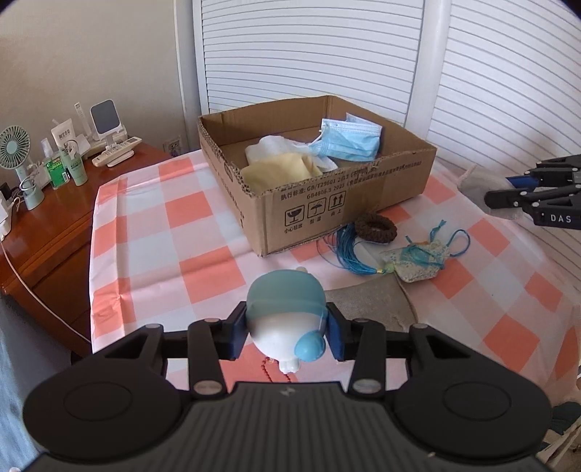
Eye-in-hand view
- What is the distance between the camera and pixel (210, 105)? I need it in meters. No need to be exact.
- 0.88 meters
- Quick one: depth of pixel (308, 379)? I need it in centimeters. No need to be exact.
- 19 centimeters
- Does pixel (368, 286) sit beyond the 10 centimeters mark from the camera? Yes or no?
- yes
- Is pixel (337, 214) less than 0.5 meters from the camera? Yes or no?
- yes
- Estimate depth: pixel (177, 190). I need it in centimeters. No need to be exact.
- 35 centimeters
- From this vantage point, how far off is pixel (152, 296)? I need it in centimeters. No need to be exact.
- 23 centimeters
